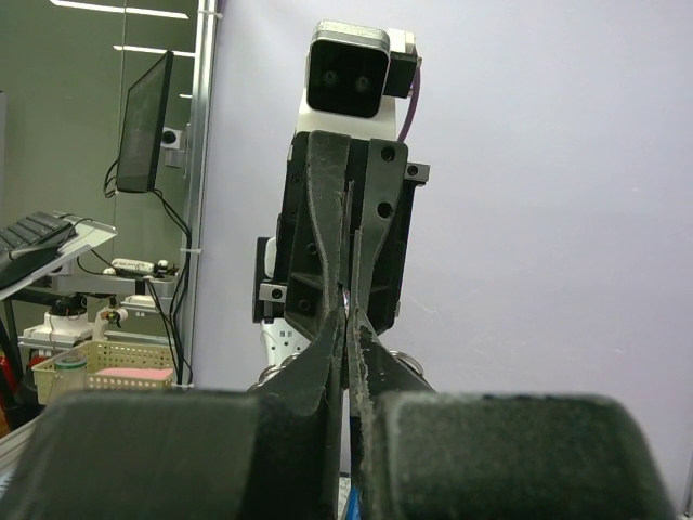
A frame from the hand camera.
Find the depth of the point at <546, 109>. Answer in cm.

76.3 cm.

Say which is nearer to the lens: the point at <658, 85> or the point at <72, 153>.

The point at <658, 85>.

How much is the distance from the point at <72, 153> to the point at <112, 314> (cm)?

168.0 cm.

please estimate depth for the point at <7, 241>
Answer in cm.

68.1 cm.

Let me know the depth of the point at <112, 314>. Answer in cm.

127.2 cm.

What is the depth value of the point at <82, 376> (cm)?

73.0 cm.

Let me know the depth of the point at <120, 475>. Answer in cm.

3.0 cm.

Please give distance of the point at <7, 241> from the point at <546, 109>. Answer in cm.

94.9 cm.

